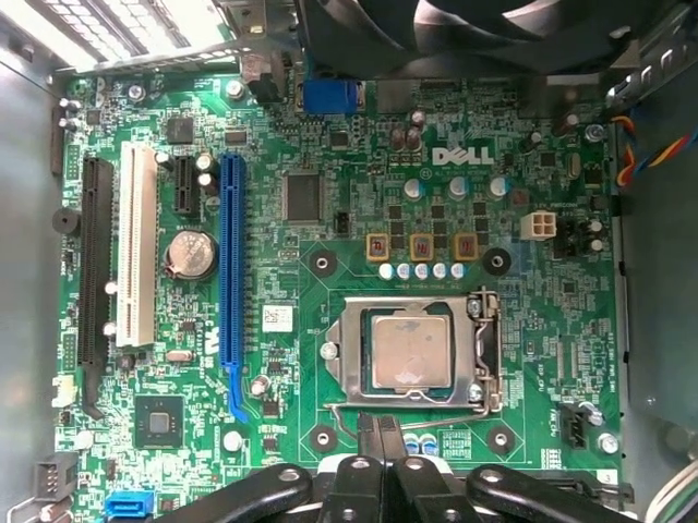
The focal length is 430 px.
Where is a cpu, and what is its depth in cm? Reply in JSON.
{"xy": [410, 349], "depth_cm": 17.8}
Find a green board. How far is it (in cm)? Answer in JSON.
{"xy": [359, 153], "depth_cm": 19.0}
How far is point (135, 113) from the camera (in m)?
0.196
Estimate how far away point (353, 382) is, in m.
0.182
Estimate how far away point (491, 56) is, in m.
0.135
